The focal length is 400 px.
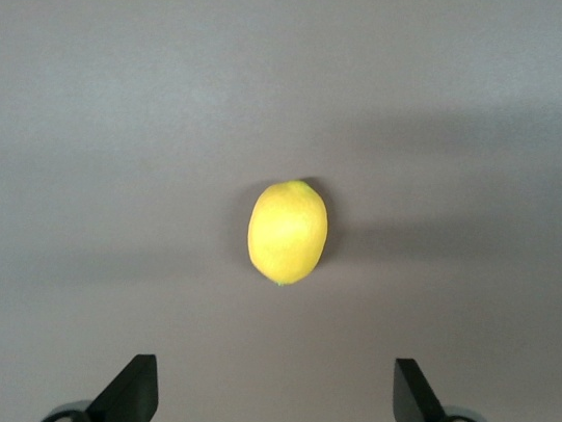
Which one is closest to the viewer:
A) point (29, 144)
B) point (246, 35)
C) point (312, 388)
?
point (246, 35)

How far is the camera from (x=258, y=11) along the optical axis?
32.0 centimetres

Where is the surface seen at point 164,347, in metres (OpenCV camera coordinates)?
(-0.113, 0.133, 0.393)

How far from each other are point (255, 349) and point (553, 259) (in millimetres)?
287

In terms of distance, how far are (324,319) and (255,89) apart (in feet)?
0.702

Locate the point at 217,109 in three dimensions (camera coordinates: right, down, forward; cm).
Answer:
(-5.2, -8.3, 33.9)

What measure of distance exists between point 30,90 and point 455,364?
1.482 feet

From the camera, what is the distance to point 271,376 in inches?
15.42

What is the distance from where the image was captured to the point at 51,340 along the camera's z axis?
400 millimetres

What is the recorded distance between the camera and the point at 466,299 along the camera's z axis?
35.9 centimetres

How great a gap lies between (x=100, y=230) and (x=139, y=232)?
36 mm

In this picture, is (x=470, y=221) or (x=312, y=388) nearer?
(x=470, y=221)

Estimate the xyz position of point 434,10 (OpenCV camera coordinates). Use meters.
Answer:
(0.119, -0.155, 0.310)

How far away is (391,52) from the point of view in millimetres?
319

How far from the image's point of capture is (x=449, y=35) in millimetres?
313

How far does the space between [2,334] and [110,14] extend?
31.8cm

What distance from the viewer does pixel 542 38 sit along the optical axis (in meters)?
0.308

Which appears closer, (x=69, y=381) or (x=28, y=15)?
(x=28, y=15)

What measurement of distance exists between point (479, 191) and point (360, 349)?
181mm

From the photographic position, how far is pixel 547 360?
367 mm

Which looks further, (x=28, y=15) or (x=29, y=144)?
(x=29, y=144)

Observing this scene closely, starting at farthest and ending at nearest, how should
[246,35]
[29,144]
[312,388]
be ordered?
[312,388] > [29,144] > [246,35]

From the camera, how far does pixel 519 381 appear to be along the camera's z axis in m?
0.374
